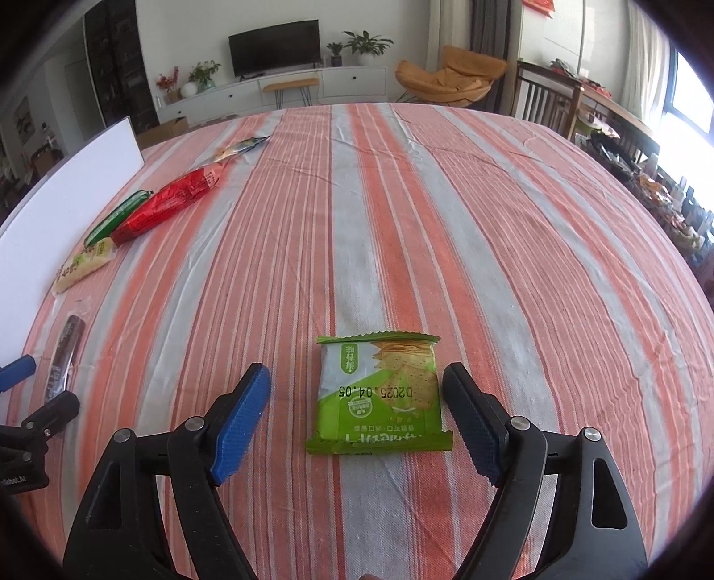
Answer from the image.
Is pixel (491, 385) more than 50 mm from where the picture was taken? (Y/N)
Y
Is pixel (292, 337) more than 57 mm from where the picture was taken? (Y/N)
Y
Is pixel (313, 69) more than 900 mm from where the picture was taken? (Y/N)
Y
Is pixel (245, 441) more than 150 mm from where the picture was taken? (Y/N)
N
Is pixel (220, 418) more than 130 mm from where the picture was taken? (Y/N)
N
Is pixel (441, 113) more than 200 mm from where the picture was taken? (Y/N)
Y
